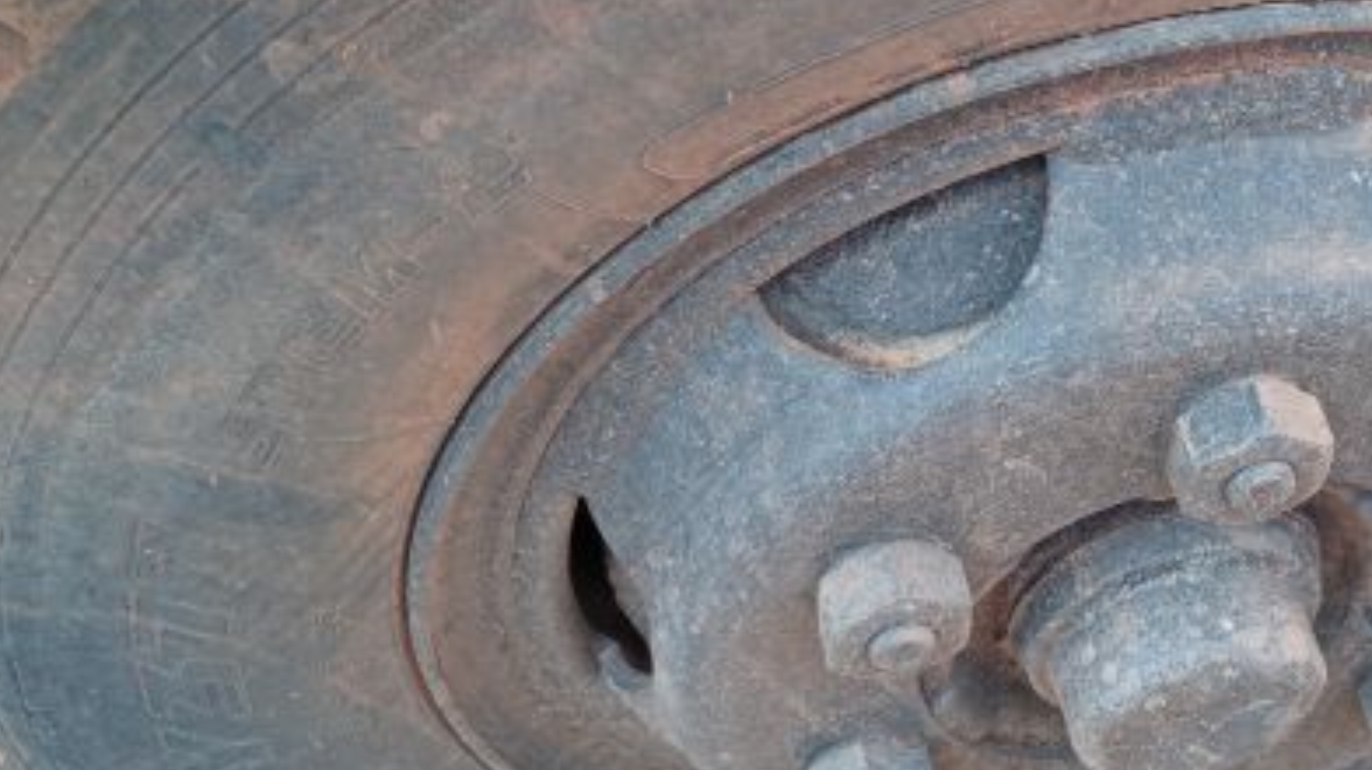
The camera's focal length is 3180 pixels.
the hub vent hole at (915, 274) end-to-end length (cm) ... 8.4
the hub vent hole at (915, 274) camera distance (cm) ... 95.8
